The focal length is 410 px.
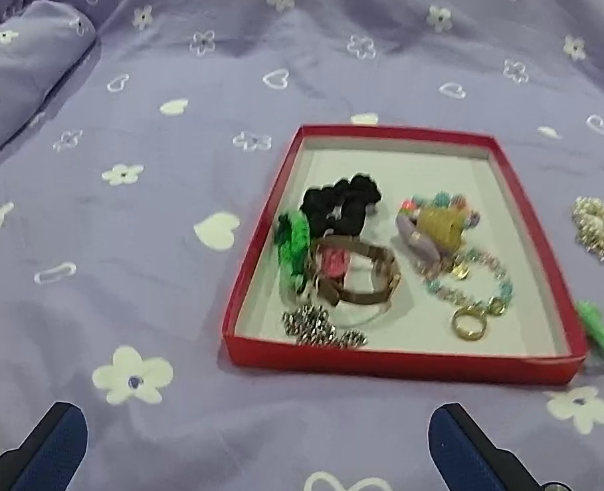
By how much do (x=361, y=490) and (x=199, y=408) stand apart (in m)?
0.093

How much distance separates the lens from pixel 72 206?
35.2cm

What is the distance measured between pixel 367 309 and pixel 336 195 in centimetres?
11.8

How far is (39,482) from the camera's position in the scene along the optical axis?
66 mm

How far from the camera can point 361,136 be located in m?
0.429

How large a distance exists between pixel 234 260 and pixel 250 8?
0.450 m

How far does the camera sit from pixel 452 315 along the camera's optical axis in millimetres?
249

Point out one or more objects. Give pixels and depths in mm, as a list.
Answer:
- purple flowered bedspread (209, 52): 570 mm
- red tray (400, 367): 203 mm

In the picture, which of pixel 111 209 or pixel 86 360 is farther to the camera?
pixel 111 209

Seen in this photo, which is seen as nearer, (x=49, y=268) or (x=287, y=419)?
(x=287, y=419)

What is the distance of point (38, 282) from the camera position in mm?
270

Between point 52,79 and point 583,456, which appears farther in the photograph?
point 52,79

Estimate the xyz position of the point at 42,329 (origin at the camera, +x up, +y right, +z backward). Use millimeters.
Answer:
(-53, -172, -230)

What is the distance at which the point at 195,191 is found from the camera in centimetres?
36.6

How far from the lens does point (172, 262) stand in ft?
0.960

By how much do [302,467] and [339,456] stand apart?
16 mm

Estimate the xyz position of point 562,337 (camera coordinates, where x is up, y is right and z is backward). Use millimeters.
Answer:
(-52, 165, -215)

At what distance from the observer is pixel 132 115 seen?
0.491 meters
